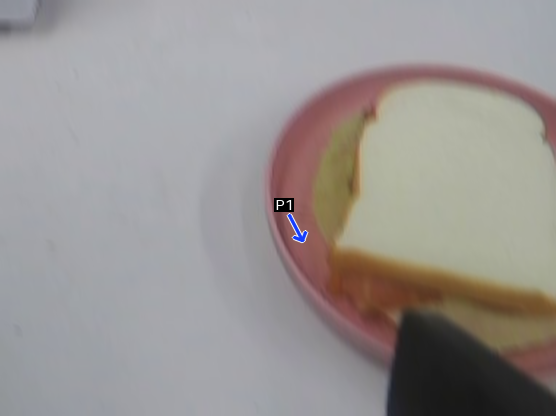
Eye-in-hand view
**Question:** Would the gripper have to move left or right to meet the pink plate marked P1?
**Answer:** Right.

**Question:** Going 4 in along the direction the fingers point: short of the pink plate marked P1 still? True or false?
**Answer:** True.

